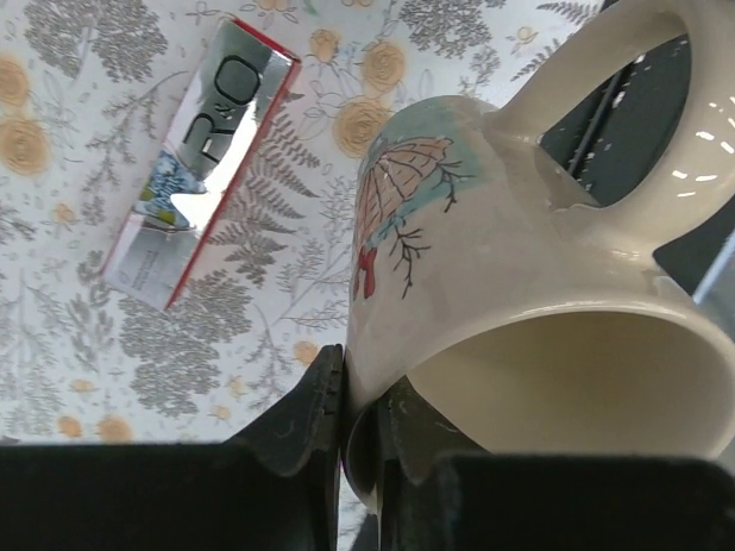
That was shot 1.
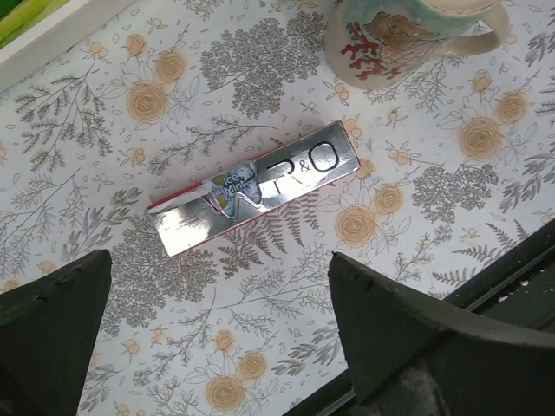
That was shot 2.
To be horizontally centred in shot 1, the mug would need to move left.
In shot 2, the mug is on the right.
